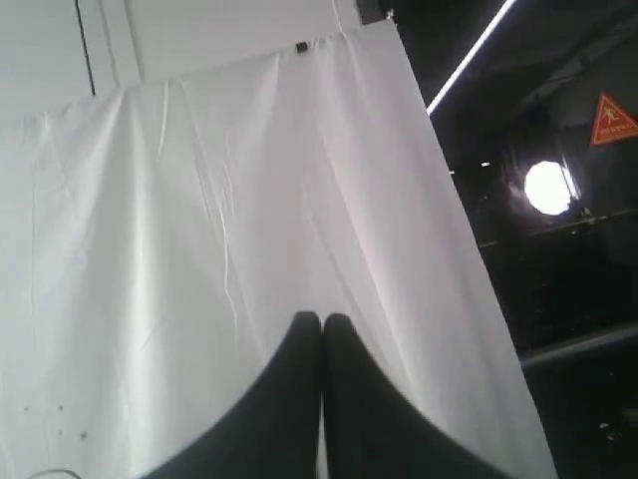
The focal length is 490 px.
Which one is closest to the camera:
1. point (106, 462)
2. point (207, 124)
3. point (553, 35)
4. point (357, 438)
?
point (357, 438)

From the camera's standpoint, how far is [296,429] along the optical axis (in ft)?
0.23

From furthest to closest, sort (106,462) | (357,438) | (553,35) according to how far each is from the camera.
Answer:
1. (553,35)
2. (106,462)
3. (357,438)

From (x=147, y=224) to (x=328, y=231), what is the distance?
1.087ft

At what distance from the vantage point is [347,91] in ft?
3.23

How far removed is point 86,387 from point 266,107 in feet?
1.97

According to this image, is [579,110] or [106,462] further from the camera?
[579,110]

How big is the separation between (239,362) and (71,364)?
287 mm

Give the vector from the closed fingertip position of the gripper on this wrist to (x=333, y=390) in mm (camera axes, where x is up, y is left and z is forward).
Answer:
(3, -3, -36)

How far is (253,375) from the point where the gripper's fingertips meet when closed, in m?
0.77

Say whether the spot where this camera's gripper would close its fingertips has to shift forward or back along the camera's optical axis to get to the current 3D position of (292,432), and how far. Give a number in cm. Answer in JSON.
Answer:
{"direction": "back", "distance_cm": 5.2}

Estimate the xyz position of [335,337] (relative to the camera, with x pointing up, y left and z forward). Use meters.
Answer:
(-0.025, -0.004, 0.102)

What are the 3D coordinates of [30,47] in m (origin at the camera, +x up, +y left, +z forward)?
(0.358, 0.599, 1.034)

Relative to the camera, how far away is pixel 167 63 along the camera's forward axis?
42.55 inches

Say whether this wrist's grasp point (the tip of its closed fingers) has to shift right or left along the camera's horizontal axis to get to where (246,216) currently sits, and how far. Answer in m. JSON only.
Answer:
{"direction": "left", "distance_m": 0.131}

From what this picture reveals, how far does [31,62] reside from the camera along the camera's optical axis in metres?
1.03

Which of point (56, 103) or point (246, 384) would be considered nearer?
point (246, 384)

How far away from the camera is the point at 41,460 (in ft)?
2.70

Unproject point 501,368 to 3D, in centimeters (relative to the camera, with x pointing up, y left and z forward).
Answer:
(-26.6, -32.8, 88.0)

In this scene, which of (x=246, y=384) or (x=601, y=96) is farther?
(x=601, y=96)

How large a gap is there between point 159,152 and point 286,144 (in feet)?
0.81

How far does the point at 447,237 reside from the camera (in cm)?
93.3

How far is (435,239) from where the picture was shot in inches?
36.63

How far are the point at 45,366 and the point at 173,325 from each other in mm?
225

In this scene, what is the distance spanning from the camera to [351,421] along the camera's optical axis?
75 millimetres

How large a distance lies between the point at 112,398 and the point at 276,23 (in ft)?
2.76

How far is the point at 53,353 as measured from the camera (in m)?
0.85
